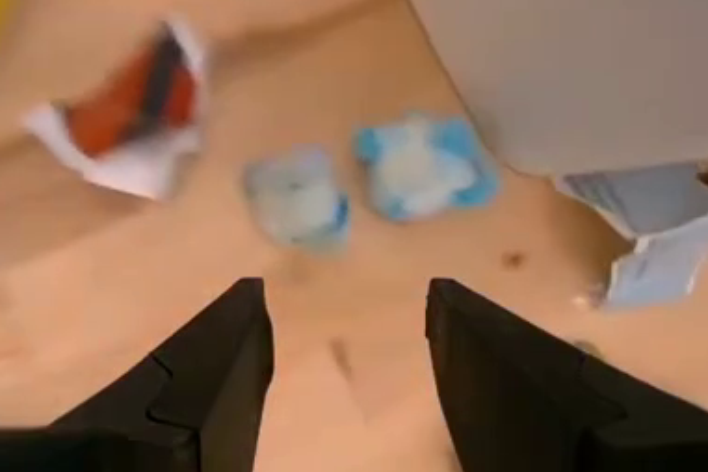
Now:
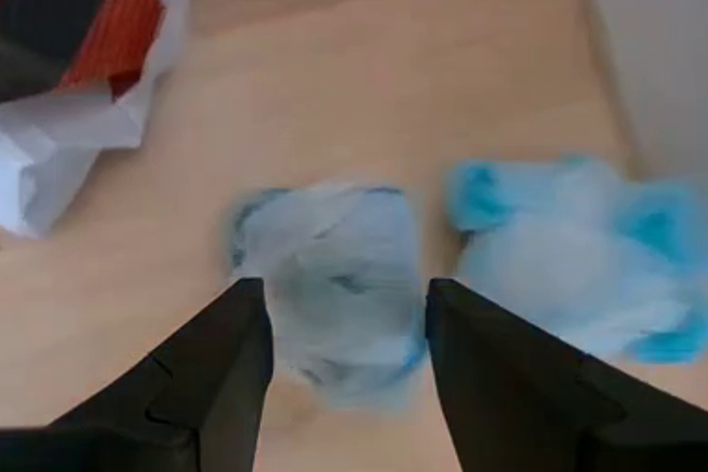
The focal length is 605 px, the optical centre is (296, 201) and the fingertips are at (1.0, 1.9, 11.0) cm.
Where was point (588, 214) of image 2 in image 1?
[418, 141]
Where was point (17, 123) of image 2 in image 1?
[141, 147]
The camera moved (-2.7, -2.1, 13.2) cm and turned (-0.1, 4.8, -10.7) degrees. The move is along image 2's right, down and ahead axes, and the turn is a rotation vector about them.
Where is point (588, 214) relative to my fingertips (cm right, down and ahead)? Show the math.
Same point in image 1: (418, 141)
Lens distortion: small
Corrected for the turn = (418, 141) rotated by (0.1, -4.8, 10.7) degrees = (375, 159)
Disparity in x = 375 - 588 = -213 px
Pixels from centre = 375 - 296 = 79 px
Depth = (focal length * move right - pixels from centre * move ahead) / disparity = (605 * (-2.7) - 79 * 13.2) / (-213) = (-1633.5 - 1042.8) / (-213) = -2676.3 / (-213) = 12.6 cm
Right of the camera = (x - centre x) * depth / focal length = (588 - 296) * 12.6 / 605 = 6.1 cm
Down from the camera = (y - centre y) * depth / focal length = (214 - 201) * 12.6 / 605 = 0.3 cm
Offset = (right, down, depth) - fingertips = (6.1, 0.3, 12.6) - (1.0, 1.9, 11.0) = (5.1, -1.6, 1.6) cm
Between the fingers? no
